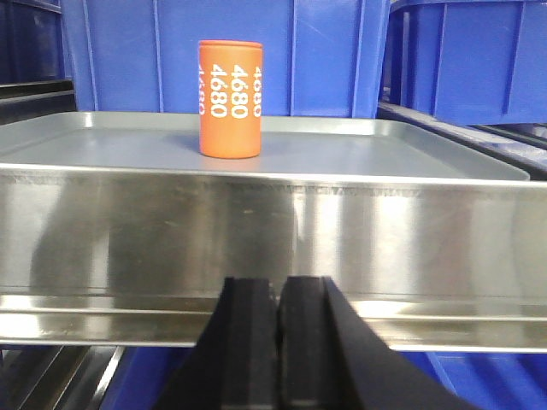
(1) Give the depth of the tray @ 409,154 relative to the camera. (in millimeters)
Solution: about 365 mm
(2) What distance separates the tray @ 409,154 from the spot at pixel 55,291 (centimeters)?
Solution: about 28.4 cm
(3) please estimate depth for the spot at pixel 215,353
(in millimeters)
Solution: about 82 mm
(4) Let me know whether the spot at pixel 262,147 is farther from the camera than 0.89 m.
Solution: no
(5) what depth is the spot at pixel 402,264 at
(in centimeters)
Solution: about 22.2 cm
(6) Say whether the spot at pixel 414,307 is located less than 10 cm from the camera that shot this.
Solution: no
